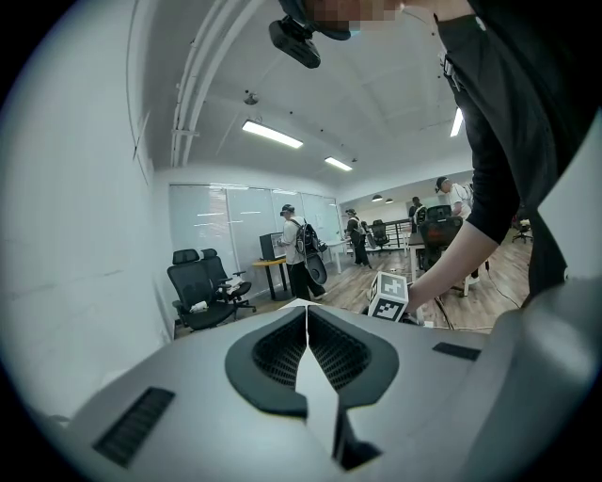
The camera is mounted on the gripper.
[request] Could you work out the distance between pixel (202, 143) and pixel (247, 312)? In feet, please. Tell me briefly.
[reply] I'd say 10.9 ft.
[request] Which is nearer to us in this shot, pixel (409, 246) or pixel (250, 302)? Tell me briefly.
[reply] Pixel (409, 246) is closer.
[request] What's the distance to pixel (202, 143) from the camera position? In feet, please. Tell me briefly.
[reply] The depth is 7.2 ft.
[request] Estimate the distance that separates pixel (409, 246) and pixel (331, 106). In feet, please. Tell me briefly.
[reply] My estimate is 10.3 ft.
